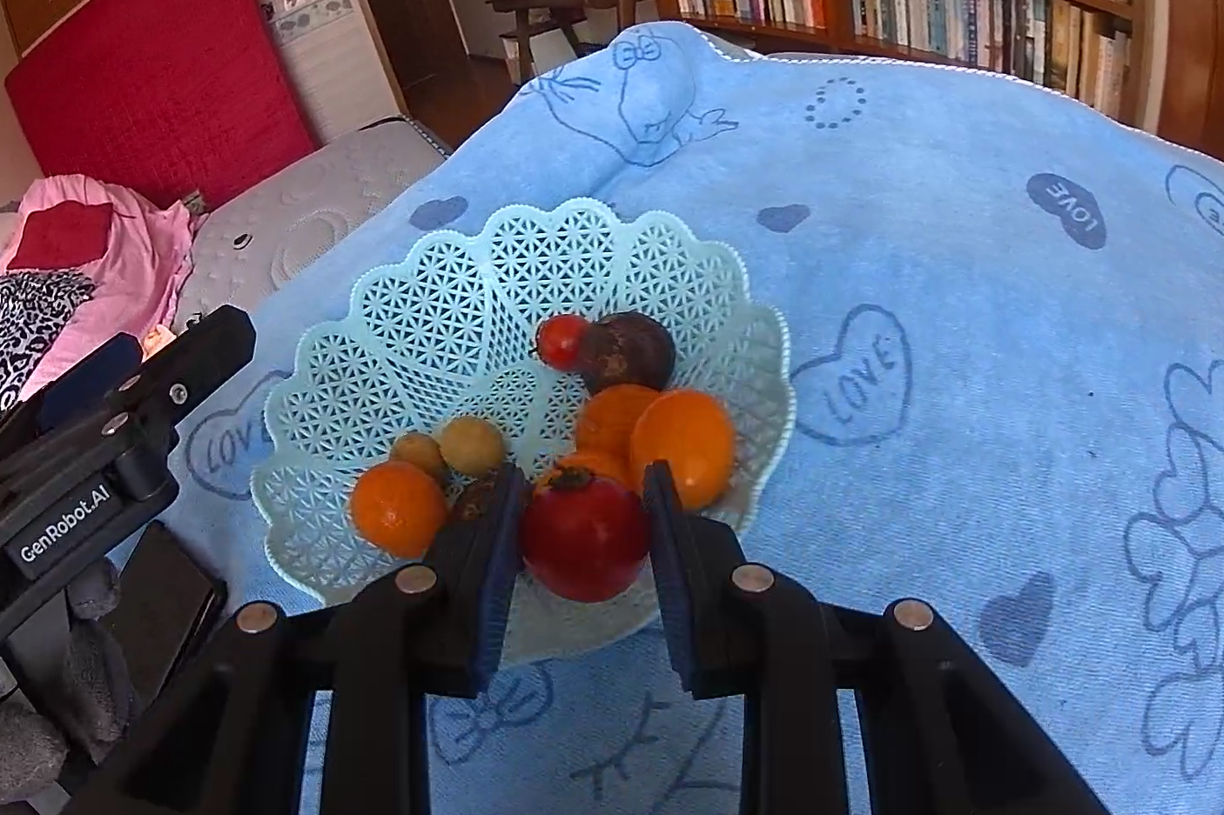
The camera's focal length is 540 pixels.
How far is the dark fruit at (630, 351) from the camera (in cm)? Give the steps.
True size ≈ 4.1 cm
Endpoints: (579, 354), (675, 349)
Size in the image = √((675 - 579)² + (354 - 349)²) = 96 px
Depth = focal length · true size / size in the image = 540 · 4.1 / 96 = 23.1 cm
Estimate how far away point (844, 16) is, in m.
1.10
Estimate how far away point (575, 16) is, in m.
2.68
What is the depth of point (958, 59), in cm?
89.3
